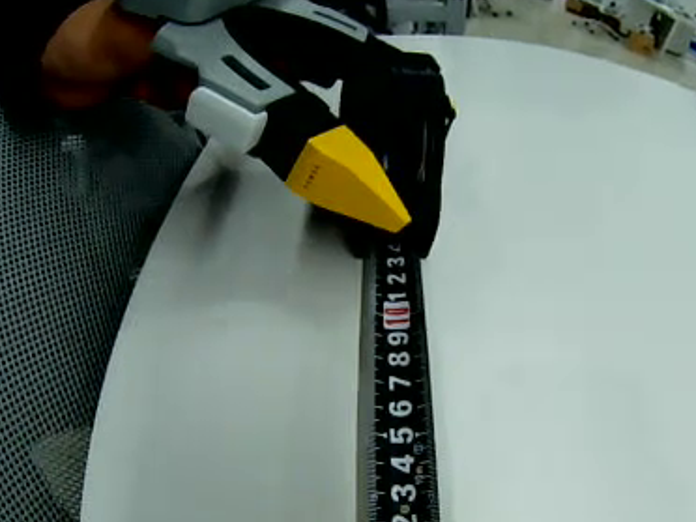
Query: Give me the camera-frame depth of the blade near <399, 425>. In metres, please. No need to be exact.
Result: 0.11
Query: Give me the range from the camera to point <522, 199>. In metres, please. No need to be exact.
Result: 0.22
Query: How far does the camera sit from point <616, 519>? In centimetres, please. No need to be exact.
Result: 10
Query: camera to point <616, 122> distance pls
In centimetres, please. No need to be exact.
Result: 29
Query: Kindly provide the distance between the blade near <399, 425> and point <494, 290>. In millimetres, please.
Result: 89
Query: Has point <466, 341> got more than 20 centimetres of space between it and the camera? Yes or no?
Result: No.
